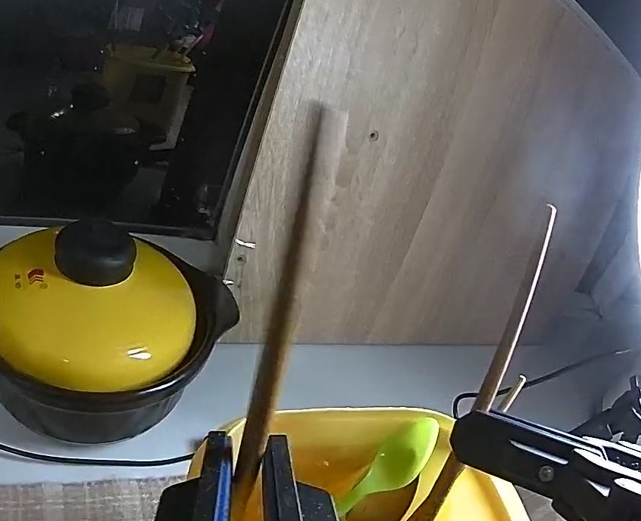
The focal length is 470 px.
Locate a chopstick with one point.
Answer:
[281, 321]

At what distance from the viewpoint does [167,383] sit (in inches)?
9.70

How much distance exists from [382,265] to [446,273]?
9.1 centimetres

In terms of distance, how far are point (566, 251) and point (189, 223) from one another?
1.598ft

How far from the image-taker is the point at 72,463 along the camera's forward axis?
9.56 inches

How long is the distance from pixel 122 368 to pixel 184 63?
0.272 m

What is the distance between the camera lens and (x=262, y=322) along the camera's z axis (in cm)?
40.9

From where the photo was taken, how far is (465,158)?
417 millimetres

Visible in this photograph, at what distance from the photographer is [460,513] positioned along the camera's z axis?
0.632ft

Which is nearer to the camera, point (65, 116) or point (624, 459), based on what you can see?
point (624, 459)

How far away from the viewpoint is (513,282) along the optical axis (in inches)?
21.74

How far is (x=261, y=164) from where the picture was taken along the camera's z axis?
33.4 cm

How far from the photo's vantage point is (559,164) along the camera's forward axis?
48.5 centimetres

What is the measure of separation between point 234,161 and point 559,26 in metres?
0.368

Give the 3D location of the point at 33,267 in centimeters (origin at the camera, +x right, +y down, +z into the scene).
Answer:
(-16.7, -0.1, 23.7)

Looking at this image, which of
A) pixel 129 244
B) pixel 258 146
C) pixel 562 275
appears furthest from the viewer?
pixel 562 275

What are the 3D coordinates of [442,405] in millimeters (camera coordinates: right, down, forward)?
(130, 145, 455)

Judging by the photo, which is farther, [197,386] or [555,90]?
[555,90]
